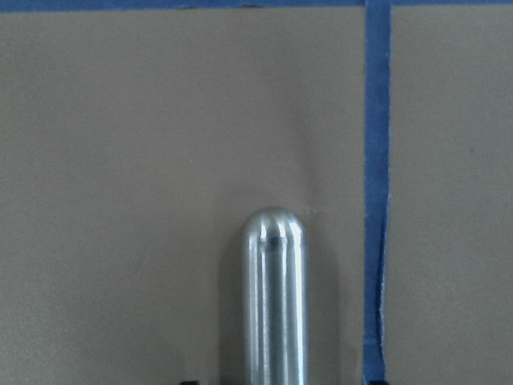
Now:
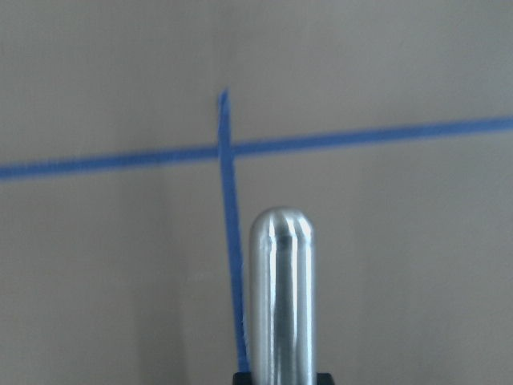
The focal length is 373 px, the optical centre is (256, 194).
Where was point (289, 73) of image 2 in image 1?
out of view
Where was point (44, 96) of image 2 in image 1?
out of view
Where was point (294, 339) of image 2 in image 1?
moved
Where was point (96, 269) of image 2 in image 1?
[133, 221]
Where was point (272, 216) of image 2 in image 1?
moved
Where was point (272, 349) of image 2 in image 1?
moved
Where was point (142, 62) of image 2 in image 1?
out of view
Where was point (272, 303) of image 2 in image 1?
moved
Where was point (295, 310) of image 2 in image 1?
moved
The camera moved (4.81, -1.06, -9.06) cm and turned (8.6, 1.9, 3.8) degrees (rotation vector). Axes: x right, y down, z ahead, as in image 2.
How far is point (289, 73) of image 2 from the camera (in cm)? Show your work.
Match in image 1: out of view, so can't triangulate
Depth ≈ 24.3 cm
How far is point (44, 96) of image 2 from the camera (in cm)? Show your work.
Match in image 1: out of view, so can't triangulate
Depth ≈ 23.3 cm
